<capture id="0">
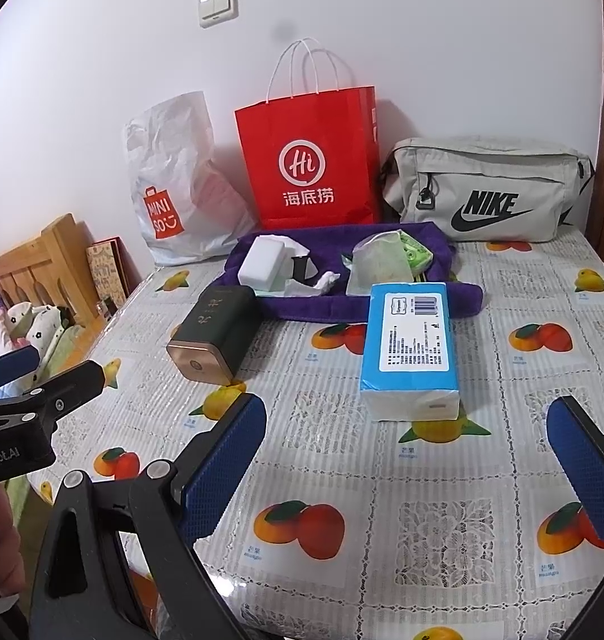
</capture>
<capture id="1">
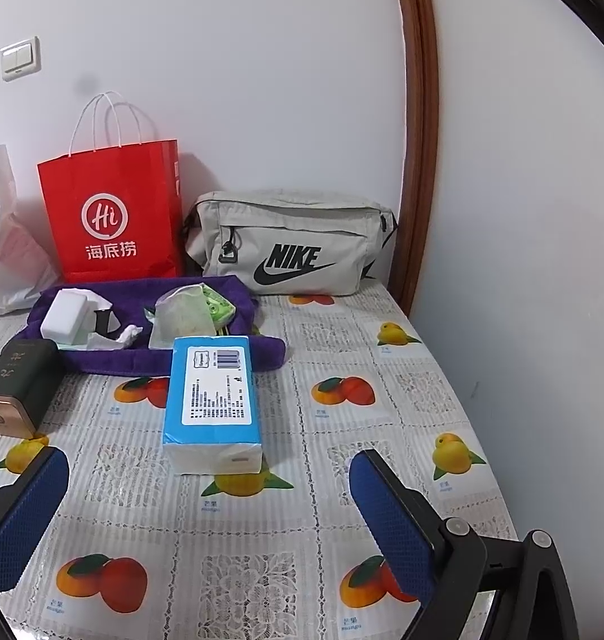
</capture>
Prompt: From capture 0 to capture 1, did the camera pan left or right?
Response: right

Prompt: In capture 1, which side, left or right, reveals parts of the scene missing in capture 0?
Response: right

